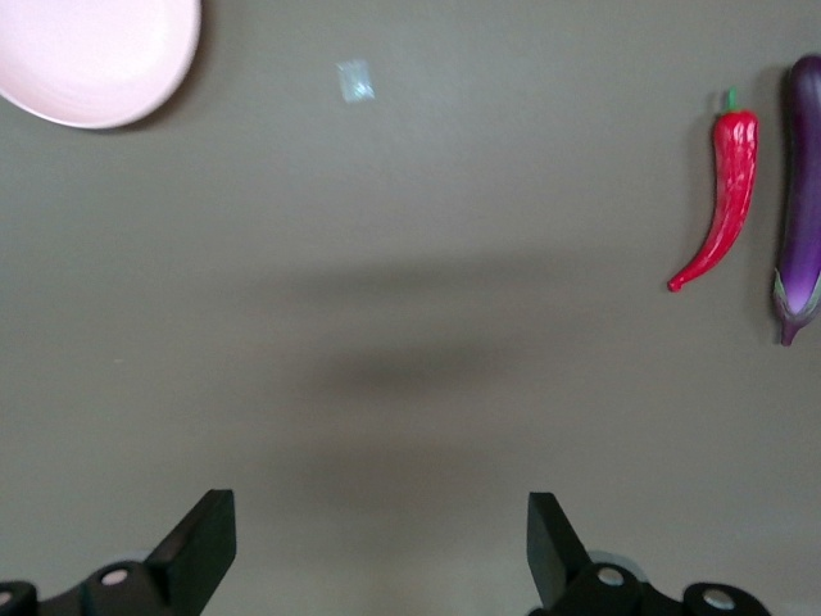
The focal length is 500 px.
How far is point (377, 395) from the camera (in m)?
0.50
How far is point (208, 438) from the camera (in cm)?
51.1
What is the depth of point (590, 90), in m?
0.42
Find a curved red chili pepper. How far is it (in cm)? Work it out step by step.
Location: (734, 134)
Endpoints: (699, 275), (748, 110)
Size in the image = √((748 - 699)² + (275 - 110)²) = 172 px
Actual size ≈ 14.1 cm
Depth = focal length · actual size / size in the image = 500 · 14.1 / 172 = 41.0 cm
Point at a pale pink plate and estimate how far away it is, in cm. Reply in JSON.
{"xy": [84, 63], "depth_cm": 41.0}
